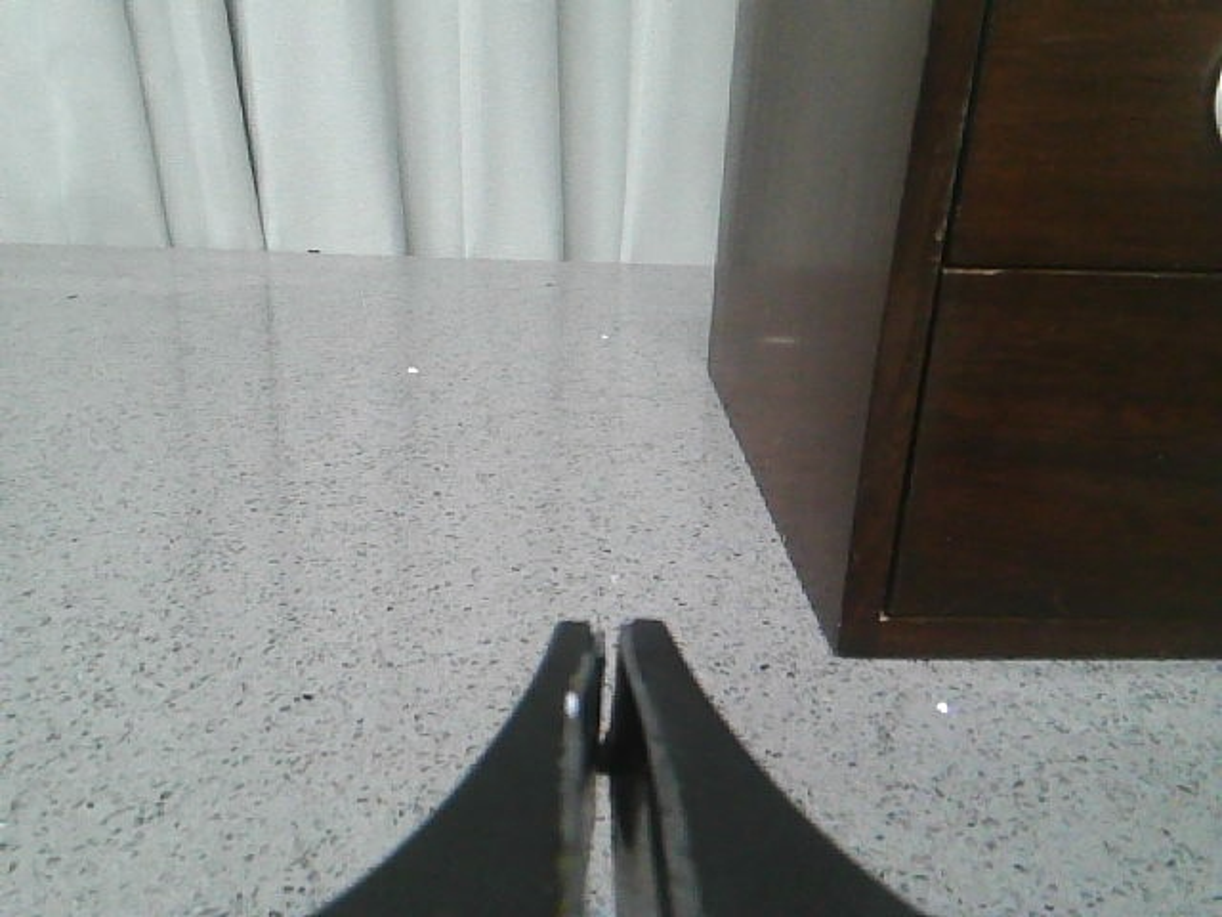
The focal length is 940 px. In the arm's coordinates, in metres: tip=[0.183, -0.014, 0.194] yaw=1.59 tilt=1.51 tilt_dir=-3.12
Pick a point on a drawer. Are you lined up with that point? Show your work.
Drawer: at (1066, 478)
Where the gripper would land if lowered vertically: below the picture
Error right in the picture ≈ 0.125 m
Error up in the picture ≈ 0.135 m
Picture right, in the arm's axes = (cos(yaw), sin(yaw)) = (cos(1.59), sin(1.59)) = (-0.019, 1.000)
Picture up, in the arm's axes = (-sin(yaw), cos(yaw)) = (-1.000, -0.019)
Move = error right * picture right + error up * picture up = 0.125 * (-0.019, 1.000) + 0.135 * (-1.000, -0.019) = (-0.137, 0.122) m
Target = tip + move = (0.183, -0.014) + (-0.137, 0.122) = (0.046, 0.108) m
Length of the move = sqrt((-0.137)^2 + 0.122^2) = 0.183 m
Lined up (within 0.02 m)? 0.183 >= 0.02, so no
